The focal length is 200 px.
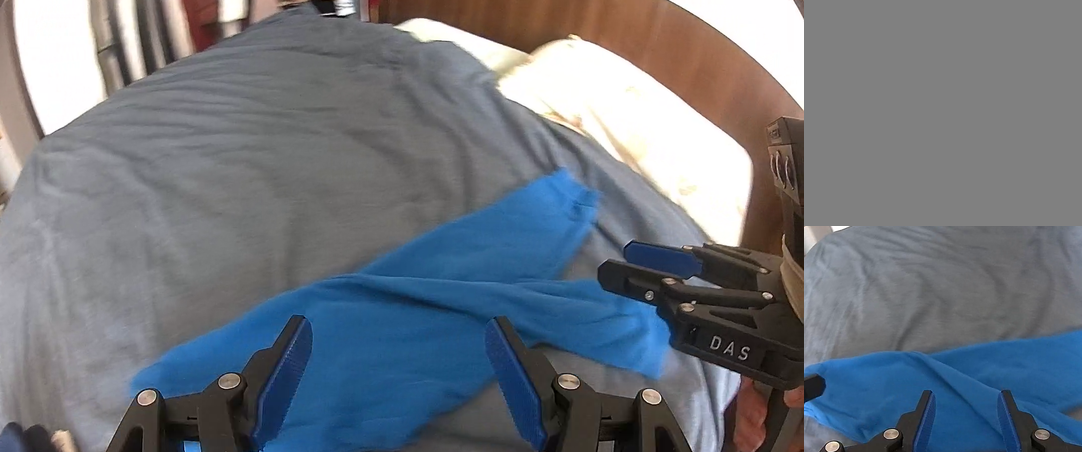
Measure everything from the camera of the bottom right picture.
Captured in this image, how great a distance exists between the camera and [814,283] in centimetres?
76.2

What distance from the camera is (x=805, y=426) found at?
334mm

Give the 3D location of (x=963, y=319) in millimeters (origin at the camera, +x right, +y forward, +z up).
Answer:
(41, 409, 39)

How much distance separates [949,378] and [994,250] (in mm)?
422

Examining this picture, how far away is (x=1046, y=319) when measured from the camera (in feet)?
1.139

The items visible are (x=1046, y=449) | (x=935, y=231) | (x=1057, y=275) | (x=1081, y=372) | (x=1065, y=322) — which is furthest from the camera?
(x=935, y=231)

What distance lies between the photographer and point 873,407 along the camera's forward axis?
1.038 feet

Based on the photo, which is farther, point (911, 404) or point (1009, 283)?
point (1009, 283)

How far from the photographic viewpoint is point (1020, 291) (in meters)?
0.411

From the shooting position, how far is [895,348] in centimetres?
40.2

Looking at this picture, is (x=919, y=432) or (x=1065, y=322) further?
(x=1065, y=322)

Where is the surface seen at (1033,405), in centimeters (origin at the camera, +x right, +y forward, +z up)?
(12.7, 25.9, -9.5)

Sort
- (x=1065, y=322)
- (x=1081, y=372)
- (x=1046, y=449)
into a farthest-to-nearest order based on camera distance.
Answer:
(x=1065, y=322)
(x=1081, y=372)
(x=1046, y=449)

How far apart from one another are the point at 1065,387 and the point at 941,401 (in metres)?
0.191

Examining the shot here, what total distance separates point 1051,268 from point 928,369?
0.378 meters

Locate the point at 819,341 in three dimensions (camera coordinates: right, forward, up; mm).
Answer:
(-341, 488, -5)

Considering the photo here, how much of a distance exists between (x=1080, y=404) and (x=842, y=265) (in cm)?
93.7

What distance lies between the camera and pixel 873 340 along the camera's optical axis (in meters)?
0.434

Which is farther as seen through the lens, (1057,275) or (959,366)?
(1057,275)

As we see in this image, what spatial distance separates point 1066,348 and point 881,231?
3.295 feet

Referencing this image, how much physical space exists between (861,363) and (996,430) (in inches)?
10.65

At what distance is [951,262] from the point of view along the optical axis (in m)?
0.560

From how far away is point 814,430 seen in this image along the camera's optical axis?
1.070 ft
